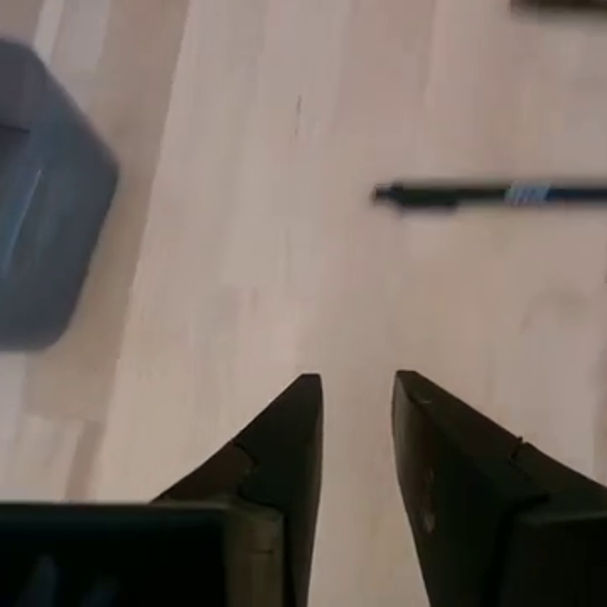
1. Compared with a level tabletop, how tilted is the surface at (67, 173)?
84°
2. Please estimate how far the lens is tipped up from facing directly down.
13°
